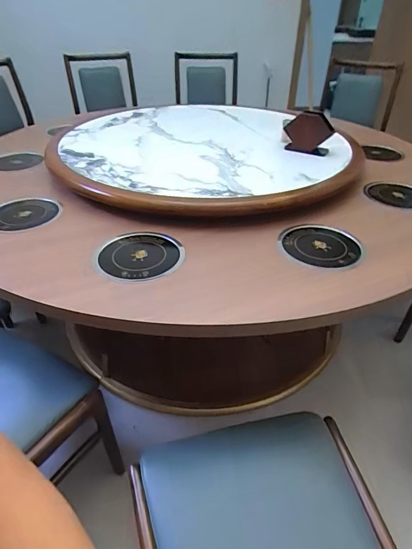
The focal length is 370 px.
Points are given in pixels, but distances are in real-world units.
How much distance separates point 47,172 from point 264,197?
690 millimetres

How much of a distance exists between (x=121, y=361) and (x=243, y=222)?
33.22 inches

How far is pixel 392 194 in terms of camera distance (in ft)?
4.16

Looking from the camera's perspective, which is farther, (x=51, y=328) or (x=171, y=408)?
(x=51, y=328)

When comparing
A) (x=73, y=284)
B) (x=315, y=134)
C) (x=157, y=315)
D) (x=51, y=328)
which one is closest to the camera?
(x=157, y=315)

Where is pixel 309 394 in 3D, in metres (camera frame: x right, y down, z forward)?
(0.525, 0.609, 1.864)

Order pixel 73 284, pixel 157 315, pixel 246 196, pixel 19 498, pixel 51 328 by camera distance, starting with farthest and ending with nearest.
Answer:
pixel 51 328 → pixel 246 196 → pixel 73 284 → pixel 157 315 → pixel 19 498

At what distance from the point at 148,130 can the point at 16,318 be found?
40.28 inches

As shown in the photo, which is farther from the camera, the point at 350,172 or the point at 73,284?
the point at 350,172

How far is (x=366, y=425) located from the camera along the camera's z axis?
1.75 metres

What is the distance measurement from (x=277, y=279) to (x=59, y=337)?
1085mm

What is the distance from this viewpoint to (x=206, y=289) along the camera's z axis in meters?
0.78

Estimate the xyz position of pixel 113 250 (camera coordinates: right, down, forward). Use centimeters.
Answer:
(-22.8, -5.9, 91.1)

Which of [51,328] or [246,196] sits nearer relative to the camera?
[246,196]

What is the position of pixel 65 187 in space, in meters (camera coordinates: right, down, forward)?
(-0.418, -0.260, 1.091)

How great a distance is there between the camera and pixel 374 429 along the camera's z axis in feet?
5.68

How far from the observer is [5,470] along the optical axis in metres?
0.24

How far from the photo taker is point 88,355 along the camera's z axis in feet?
4.98

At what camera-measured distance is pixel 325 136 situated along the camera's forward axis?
137.1 cm

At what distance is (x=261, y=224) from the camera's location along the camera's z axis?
1.02 m

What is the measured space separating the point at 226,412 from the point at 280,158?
0.92m

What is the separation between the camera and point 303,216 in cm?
106.0

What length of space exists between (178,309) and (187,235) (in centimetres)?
31.0
